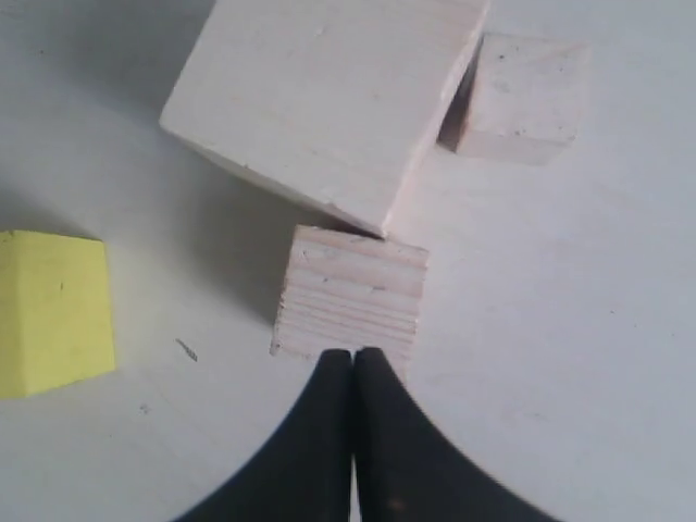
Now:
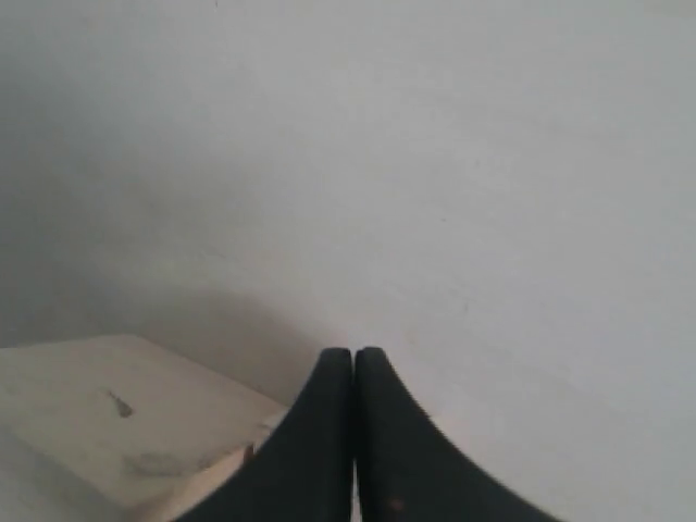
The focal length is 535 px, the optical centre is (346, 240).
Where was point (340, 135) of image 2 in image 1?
out of view
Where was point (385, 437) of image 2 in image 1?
on the gripper
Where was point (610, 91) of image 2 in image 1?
out of view
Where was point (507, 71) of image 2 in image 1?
out of view
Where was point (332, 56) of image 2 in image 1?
out of view
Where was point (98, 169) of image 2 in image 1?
out of view
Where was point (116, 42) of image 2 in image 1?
out of view
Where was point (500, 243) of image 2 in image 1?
out of view
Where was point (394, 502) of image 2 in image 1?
on the gripper
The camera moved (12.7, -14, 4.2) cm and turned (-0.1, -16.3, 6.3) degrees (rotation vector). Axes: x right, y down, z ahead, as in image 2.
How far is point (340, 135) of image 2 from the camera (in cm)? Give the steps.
Same point in image 1: out of view, so can't triangulate
Depth ≈ 18.5 cm
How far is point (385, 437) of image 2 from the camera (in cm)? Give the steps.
Same point in image 1: it moves with the camera, so can't triangulate
Depth ≈ 8.1 cm
